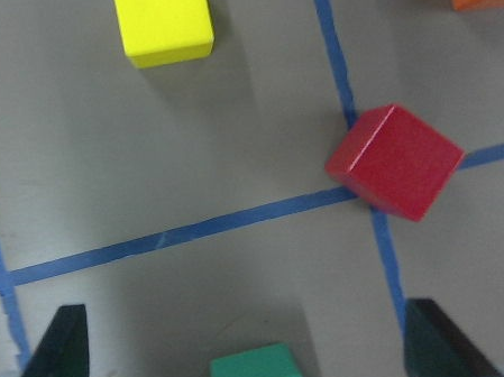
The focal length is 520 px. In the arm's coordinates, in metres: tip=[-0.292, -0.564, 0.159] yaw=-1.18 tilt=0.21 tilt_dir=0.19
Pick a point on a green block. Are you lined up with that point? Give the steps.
Green block: at (267, 370)
Going straight down, the gripper lands at: (213, 242)
Error right in the picture ≈ 0.027 m
Error up in the picture ≈ -0.068 m
Picture right, in the arm's axes = (cos(yaw), sin(yaw)) = (cos(-1.18), sin(-1.18)) = (0.381, -0.925)
Picture up, in the arm's axes = (-sin(yaw), cos(yaw)) = (0.925, 0.381)
Move = error right * picture right + error up * picture up = 0.027 * (0.381, -0.925) + (-0.068) * (0.925, 0.381) = (-0.053, -0.051) m
New position = tip + move = (-0.292, -0.564) + (-0.053, -0.051) = (-0.345, -0.615) m
Distance to move = sqrt((-0.053)^2 + (-0.051)^2) = 0.074 m
Lined up (within 0.02 m)? 0.074 >= 0.02, so no
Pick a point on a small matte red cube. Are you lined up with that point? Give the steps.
Small matte red cube: at (392, 161)
Going straight down, the gripper lands at: (213, 242)
Error right in the picture ≈ 0.096 m
Error up in the picture ≈ 0.047 m
Picture right, in the arm's axes = (cos(yaw), sin(yaw)) = (cos(-1.18), sin(-1.18)) = (0.381, -0.925)
Picture up, in the arm's axes = (-sin(yaw), cos(yaw)) = (0.925, 0.381)
Move = error right * picture right + error up * picture up = 0.096 * (0.381, -0.925) + 0.047 * (0.925, 0.381) = (0.080, -0.071) m
New position = tip + move = (-0.292, -0.564) + (0.080, -0.071) = (-0.212, -0.635) m
Distance to move = sqrt(0.080^2 + (-0.071)^2) = 0.107 m
Lined up (within 0.02 m)? 0.107 >= 0.02, so no
